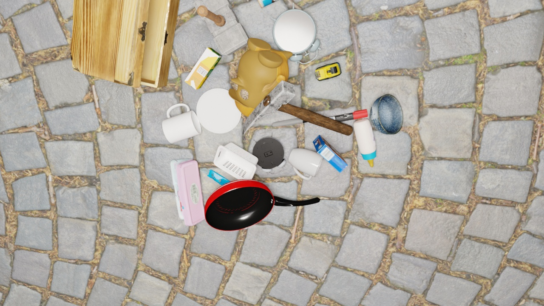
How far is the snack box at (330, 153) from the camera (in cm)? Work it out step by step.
Opposite edges: (314, 139), (344, 169)
Actual size ≈ 12.1 cm
Size in pixels = √((344 − 314)² + (169 − 139)²) = 42 px
Focal length ≈ 390 px
Depth = focal length × actual size / size in pixels = 390 × 12.1 / 42 = 112.4 cm
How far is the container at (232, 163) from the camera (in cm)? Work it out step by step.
Opposite edges: (216, 149), (255, 172)
Actual size ≈ 13.3 cm
Size in pixels = √((255 − 216)² + (172 − 149)²) = 45 px
Depth = focal length × actual size / size in pixels = 390 × 13.3 / 45 = 115.3 cm
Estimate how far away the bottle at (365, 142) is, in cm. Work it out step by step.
Opposite edges: (360, 119), (372, 166)
Actual size ≈ 14.5 cm
Size in pixels = √((372 − 360)² + (166 − 119)²) = 49 px
Depth = focal length × actual size / size in pixels = 390 × 14.5 / 49 = 115.4 cm
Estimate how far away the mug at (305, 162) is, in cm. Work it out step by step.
Opposite edges: (289, 154), (318, 169)
Actual size ≈ 9.7 cm
Size in pixels = √((318 − 289)² + (169 − 154)²) = 33 px
Depth = focal length × actual size / size in pixels = 390 × 9.7 / 33 = 114.6 cm
